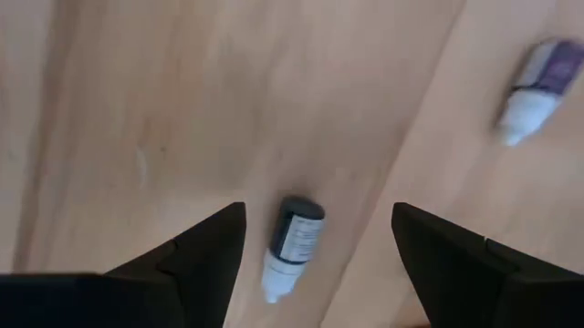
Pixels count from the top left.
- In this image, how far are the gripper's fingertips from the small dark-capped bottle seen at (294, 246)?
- 0.9 inches
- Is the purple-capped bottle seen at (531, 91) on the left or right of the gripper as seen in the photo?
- right
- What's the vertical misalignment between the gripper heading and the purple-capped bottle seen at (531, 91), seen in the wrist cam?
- up by 1.7 inches
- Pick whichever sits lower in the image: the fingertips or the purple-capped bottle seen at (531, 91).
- the fingertips
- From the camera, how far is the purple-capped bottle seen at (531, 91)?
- 5.2 inches
